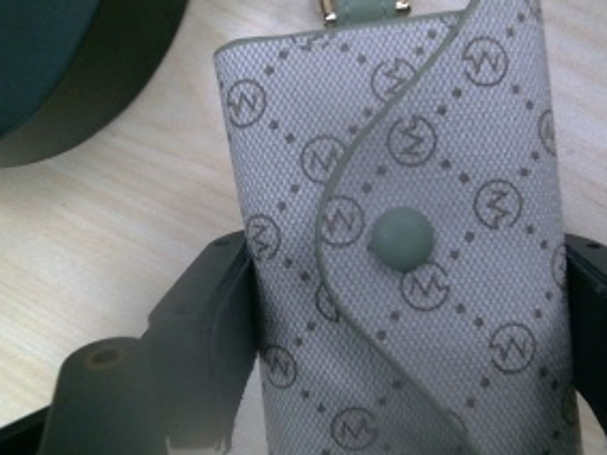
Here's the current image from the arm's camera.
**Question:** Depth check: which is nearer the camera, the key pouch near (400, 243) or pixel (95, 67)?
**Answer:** key pouch near (400, 243)

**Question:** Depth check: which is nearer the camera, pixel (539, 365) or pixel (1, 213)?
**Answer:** pixel (539, 365)

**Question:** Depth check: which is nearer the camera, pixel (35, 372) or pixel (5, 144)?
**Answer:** pixel (5, 144)

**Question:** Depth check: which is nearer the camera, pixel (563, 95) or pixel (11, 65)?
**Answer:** pixel (563, 95)

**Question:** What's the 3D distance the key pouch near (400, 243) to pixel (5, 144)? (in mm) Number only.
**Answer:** 107

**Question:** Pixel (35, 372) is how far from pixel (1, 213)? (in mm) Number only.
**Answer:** 54

